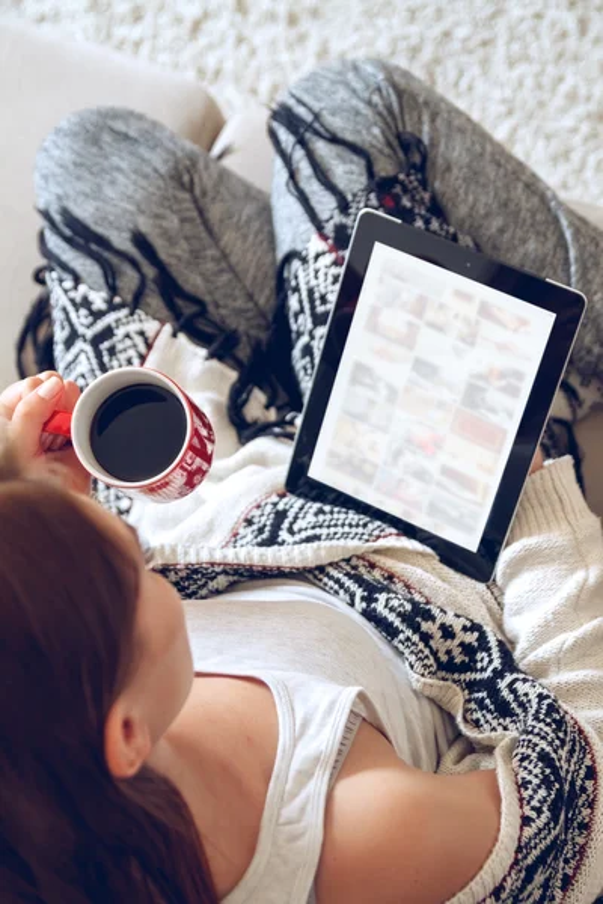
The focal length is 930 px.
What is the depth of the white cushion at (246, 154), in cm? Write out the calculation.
Edges: (262, 106), (262, 190)
True size ≈ 9.2 cm
Size in pixels = 190 - 106 = 84 px
Depth = focal length * true size / size in pixels = 930 * 9.2 / 84 = 101.9 cm
